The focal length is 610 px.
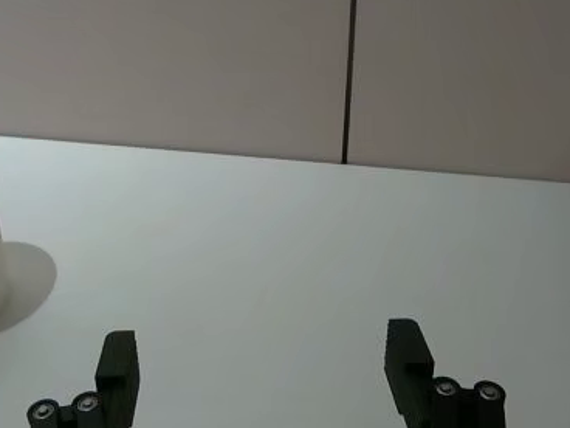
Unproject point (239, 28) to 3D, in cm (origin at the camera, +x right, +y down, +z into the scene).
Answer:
(-3.5, -14.2, 45.8)

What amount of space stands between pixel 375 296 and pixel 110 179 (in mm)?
237

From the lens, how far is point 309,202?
1.549 ft

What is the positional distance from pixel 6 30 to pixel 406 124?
33.7cm

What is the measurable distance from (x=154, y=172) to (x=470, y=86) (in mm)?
258

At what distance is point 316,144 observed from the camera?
512 mm

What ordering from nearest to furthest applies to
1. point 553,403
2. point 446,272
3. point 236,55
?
point 553,403 → point 446,272 → point 236,55

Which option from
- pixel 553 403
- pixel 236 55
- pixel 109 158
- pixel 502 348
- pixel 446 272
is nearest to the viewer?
pixel 553 403

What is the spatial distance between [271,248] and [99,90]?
0.212m

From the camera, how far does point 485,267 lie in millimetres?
418

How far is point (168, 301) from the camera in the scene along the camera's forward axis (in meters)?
0.389

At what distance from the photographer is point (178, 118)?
51.5 cm

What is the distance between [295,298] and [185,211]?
12.0cm

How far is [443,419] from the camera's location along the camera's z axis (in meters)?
0.149

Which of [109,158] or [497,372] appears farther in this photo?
[109,158]

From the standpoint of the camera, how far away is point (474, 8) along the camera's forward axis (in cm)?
42.3

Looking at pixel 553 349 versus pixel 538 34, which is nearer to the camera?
pixel 553 349

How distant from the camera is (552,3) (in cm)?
41.3

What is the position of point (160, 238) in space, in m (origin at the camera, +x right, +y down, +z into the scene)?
(-0.090, 0.017, 0.436)

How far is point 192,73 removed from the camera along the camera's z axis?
486 mm

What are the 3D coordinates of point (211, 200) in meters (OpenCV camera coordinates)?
(-0.057, -0.011, 0.472)

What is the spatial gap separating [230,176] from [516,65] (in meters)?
0.233

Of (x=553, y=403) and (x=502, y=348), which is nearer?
(x=553, y=403)
